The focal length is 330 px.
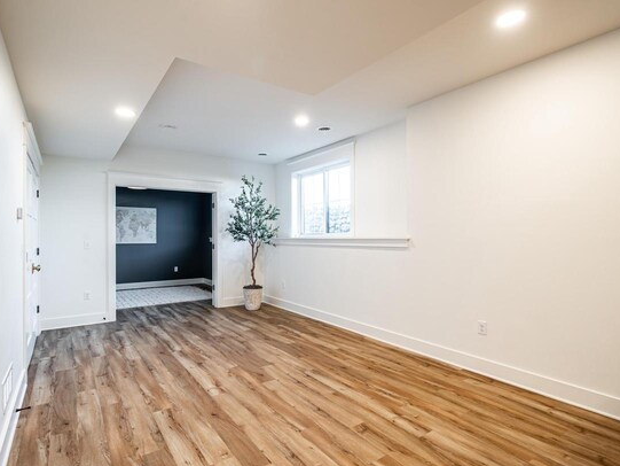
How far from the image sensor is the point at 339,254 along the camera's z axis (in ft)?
14.6

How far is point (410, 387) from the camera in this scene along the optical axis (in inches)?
103

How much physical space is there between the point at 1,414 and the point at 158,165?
12.5ft

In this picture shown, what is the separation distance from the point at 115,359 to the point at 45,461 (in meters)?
1.50

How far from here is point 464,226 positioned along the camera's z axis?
301 cm

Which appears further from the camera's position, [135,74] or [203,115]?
[203,115]

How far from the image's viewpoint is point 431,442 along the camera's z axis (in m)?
1.94

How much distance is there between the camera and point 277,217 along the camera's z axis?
588 centimetres

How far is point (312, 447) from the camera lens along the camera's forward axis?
74.0 inches

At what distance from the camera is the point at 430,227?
10.7 ft

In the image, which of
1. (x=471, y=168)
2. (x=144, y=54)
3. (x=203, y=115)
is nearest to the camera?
(x=144, y=54)

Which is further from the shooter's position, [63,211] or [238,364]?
[63,211]

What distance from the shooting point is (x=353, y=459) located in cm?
177

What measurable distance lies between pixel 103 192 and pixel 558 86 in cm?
515

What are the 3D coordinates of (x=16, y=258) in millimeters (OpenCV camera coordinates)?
(-2094, 184, 2273)

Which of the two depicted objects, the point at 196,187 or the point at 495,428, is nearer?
the point at 495,428

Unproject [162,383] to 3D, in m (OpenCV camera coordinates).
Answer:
(-1.21, 1.23, 2.64)

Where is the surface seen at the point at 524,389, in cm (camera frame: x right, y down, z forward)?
(161, 118, 259)

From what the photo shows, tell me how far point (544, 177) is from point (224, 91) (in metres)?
2.68

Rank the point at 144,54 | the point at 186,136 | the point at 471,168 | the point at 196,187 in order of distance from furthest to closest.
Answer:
the point at 196,187 → the point at 186,136 → the point at 471,168 → the point at 144,54

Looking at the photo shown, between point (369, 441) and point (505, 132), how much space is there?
248 cm

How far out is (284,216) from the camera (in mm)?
5749

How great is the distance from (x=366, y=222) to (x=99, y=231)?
12.1 ft
